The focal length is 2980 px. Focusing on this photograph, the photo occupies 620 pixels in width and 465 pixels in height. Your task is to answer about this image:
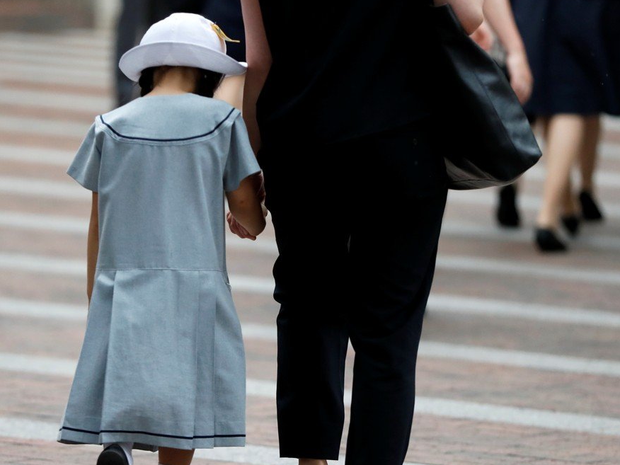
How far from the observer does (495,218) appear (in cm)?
1919

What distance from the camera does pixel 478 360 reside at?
12683 millimetres

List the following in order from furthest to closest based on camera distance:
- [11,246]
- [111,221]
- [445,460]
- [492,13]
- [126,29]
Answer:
1. [126,29]
2. [11,246]
3. [492,13]
4. [445,460]
5. [111,221]

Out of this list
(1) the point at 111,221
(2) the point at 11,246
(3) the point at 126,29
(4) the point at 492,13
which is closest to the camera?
(1) the point at 111,221

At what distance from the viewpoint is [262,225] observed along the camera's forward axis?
25.6 ft

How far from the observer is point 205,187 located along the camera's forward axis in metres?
7.43

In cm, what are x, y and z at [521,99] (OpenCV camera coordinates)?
(98, -62, 1381)

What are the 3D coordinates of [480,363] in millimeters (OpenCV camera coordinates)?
(719, 553, 12597)

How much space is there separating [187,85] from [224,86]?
357cm

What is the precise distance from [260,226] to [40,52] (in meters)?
30.3

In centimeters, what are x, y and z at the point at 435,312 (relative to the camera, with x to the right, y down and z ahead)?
(61, 39, 1446)

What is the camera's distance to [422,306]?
7.70 m

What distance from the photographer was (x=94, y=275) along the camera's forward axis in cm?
773

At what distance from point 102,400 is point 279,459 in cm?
233

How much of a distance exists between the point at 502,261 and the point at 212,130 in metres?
9.72

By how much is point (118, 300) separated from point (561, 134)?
9.78m

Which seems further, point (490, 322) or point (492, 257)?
point (492, 257)

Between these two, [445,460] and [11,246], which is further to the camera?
[11,246]

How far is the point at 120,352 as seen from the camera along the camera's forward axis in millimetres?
7297

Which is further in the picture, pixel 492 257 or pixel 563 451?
pixel 492 257

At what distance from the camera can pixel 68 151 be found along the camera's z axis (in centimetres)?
2318

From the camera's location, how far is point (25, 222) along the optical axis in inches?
711

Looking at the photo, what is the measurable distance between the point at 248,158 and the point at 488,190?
14.5 metres
